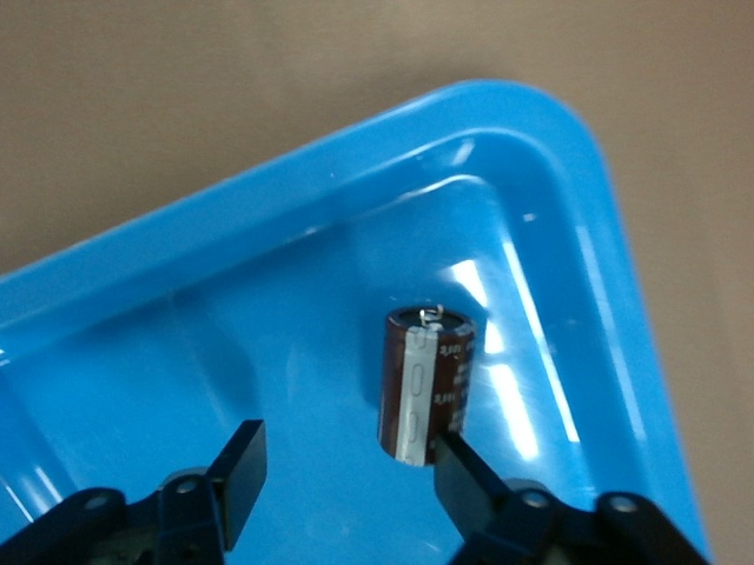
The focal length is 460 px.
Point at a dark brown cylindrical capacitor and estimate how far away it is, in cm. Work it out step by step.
Pixel: (428, 340)
Endpoints: (417, 465), (432, 308)
Size in the image = sqrt((432 - 417)^2 + (465 - 308)^2) = 158 px
True size: about 5.1 cm
Depth = focal length * true size / size in the image = 460 * 5.1 / 158 = 14.8 cm
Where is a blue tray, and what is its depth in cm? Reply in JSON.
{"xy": [233, 305], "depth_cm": 16.0}
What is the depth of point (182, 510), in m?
0.102
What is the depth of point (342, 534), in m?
0.186
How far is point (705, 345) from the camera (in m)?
0.172
